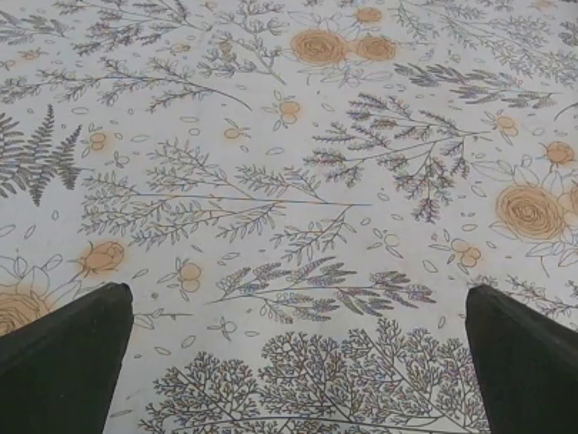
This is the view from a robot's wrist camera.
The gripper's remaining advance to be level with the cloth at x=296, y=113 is 19.7 centimeters.
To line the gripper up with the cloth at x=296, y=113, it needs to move 0.5 centimeters to the left.
